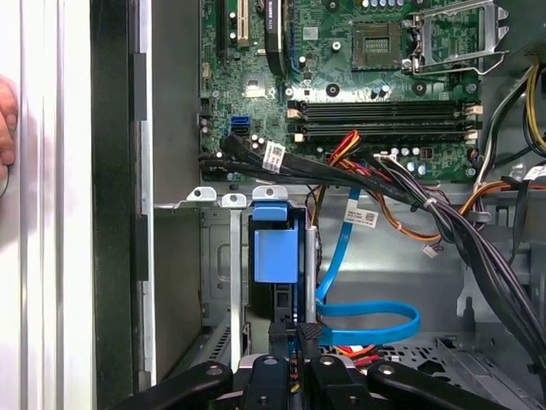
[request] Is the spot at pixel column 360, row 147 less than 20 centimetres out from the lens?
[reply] No
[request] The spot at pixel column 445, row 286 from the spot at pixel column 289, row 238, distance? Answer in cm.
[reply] About 22.0 centimetres
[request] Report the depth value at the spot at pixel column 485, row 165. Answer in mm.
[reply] About 279 millimetres
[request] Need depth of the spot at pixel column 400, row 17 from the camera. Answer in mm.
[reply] About 292 millimetres
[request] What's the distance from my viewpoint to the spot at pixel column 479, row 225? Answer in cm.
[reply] About 26.6 centimetres
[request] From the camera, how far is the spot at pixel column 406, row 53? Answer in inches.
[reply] About 11.5 inches
